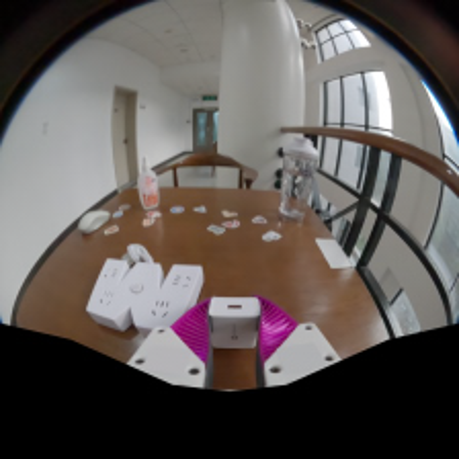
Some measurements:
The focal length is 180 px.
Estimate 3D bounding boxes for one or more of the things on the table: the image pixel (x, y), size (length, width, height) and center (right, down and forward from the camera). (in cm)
1. white power strip: [119, 287], [10.6, 10.1, 3.5], [-14.0, 9.1, 20.2] cm

